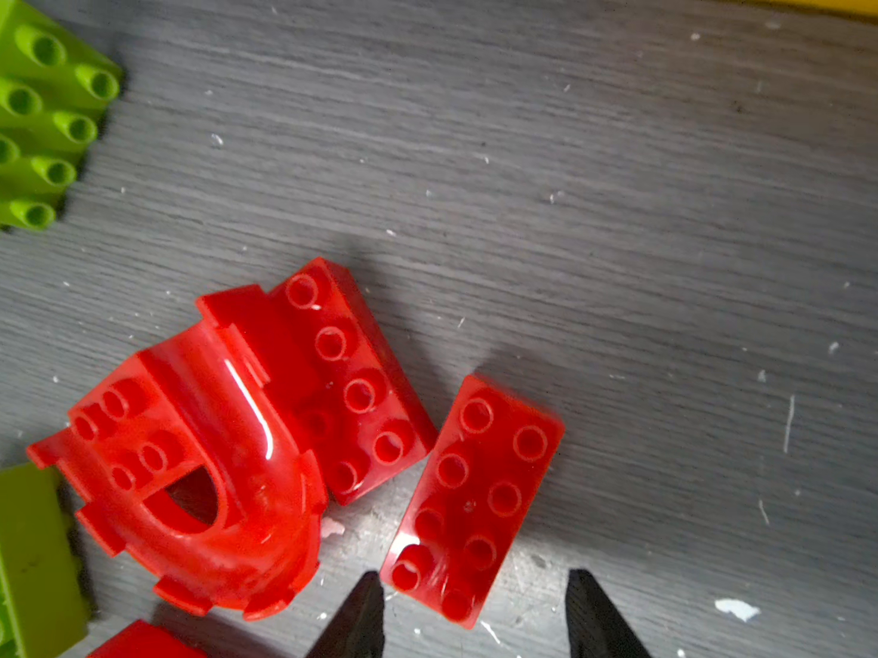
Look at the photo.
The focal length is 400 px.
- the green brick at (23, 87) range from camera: 12.0 centimetres
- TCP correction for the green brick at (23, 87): 13.9 centimetres to the left; 10.3 centimetres up
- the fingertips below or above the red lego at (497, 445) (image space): below
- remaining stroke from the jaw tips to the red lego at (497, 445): 2.9 centimetres
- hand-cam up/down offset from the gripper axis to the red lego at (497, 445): 1.7 centimetres up
